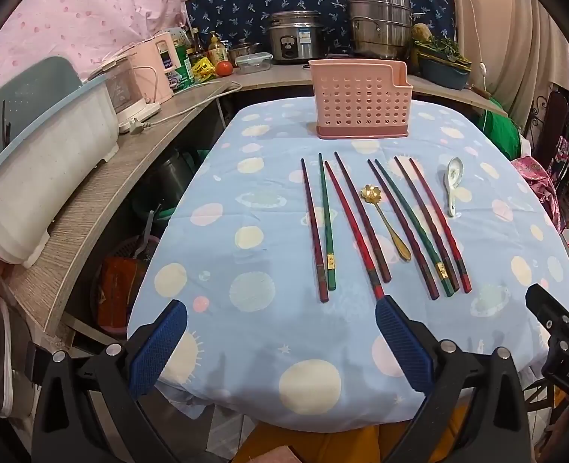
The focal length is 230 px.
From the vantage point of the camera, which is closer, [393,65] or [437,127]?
[393,65]

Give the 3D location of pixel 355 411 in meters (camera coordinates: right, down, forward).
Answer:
(0.060, 0.149, 0.142)

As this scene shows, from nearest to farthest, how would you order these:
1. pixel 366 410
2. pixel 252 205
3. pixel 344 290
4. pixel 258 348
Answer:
pixel 366 410, pixel 258 348, pixel 344 290, pixel 252 205

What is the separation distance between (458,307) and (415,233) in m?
0.104

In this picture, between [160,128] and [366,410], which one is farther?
[160,128]

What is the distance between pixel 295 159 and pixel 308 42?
75.0cm

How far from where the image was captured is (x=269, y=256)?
25.5 cm

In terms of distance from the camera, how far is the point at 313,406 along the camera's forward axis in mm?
151

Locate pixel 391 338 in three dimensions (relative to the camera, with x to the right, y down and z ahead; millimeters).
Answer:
(50, 49, 90)

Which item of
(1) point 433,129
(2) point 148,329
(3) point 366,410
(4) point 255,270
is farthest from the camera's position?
(1) point 433,129

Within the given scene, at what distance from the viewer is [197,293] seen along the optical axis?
0.771 ft

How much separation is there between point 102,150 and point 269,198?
0.362m

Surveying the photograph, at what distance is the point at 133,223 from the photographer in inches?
24.78

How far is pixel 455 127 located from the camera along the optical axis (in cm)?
41.1

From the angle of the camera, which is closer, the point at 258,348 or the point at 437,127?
the point at 258,348

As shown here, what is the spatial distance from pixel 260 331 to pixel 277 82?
70.0cm

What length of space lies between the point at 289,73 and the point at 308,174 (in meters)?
0.600

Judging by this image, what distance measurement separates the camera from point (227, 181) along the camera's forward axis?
1.169 ft

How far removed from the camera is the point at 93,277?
46.1cm

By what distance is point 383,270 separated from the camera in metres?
0.219

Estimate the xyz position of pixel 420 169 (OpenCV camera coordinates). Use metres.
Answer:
(0.221, -0.100, 0.317)

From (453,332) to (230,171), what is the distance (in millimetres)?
387

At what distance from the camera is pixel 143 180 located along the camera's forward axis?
57.0 centimetres
